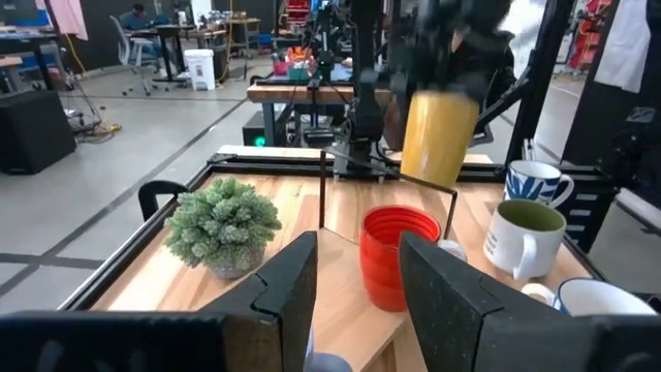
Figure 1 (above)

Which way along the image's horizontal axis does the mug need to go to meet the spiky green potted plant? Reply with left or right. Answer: Left.
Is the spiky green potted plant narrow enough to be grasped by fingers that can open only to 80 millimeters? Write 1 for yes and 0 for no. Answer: 0
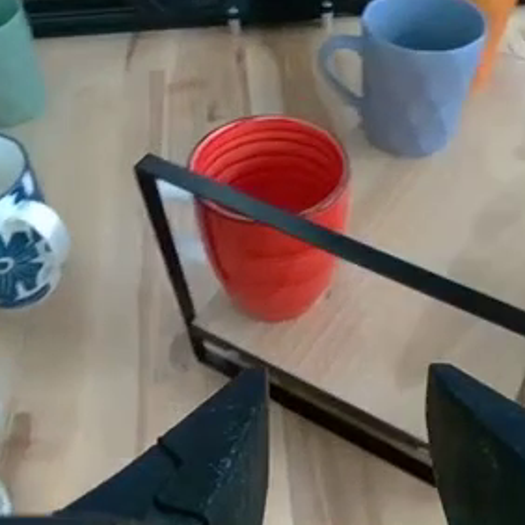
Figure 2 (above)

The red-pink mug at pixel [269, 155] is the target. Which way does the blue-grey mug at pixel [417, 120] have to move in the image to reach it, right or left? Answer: Left.
